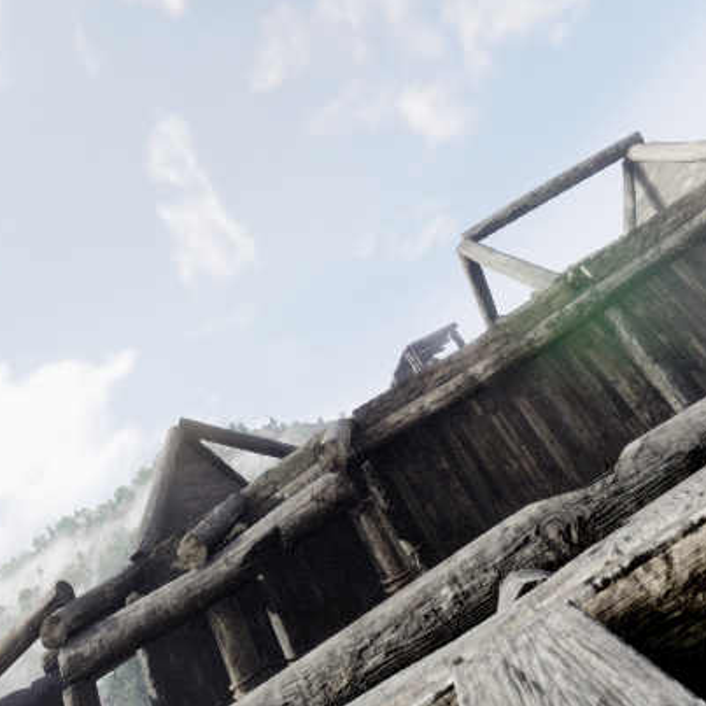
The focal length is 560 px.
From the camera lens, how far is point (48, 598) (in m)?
7.92

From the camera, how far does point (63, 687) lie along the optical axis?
9.89 meters

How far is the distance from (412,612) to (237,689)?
4.56 meters

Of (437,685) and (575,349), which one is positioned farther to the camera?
(575,349)

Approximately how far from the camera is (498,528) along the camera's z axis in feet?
12.5

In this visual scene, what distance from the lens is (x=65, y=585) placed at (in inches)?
321

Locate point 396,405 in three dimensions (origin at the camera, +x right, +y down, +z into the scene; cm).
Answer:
(74, 90, 956)

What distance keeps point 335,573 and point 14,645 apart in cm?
464

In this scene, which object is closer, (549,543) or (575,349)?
(549,543)

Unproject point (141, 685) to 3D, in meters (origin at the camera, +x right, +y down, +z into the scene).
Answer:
(-14.89, 23.38, 39.64)

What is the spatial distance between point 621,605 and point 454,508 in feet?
25.6

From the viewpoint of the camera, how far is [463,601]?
351cm

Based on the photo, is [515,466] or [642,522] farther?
[515,466]

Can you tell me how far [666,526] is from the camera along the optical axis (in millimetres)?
1629

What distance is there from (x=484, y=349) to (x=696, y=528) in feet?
26.5

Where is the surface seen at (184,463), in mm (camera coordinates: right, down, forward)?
(-4398, 2890, 14673)

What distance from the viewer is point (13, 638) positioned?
7886mm

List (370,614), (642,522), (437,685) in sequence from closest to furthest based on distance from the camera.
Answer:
1. (437,685)
2. (642,522)
3. (370,614)

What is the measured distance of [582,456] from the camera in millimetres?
8866

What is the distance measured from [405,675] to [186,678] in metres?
9.17

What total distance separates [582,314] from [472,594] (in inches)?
270

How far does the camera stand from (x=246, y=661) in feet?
23.0

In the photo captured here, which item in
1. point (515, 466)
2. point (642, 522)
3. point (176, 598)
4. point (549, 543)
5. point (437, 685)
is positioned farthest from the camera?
point (515, 466)
